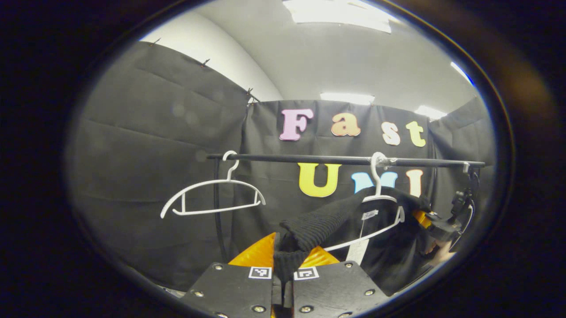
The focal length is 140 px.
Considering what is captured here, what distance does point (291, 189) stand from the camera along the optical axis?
3.133 ft

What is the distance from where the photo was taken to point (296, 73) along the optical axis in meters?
2.123

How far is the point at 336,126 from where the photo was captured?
1.038 metres

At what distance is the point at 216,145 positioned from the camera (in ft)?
3.209

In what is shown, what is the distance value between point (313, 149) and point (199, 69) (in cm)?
121.4

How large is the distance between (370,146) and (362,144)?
0.066m

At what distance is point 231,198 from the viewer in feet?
3.463

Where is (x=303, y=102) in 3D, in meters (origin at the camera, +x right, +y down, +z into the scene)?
(0.194, -0.609, 1.191)

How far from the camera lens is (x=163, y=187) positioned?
56.7cm

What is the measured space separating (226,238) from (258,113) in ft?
4.294

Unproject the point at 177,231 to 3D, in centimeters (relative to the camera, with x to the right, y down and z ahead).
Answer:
(-65.9, 51.0, 59.6)

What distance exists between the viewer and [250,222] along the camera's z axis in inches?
38.39

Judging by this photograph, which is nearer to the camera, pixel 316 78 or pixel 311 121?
pixel 311 121

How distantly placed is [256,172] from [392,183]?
3.305 ft

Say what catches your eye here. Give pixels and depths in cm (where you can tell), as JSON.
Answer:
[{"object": "rail", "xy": [309, 157], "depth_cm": 29.9}, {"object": "black sweater", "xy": [309, 227]}, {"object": "white hanger", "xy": [378, 196]}]

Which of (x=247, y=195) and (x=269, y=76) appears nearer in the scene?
(x=247, y=195)

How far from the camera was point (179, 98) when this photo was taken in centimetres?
66.3

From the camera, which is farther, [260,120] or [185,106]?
[260,120]
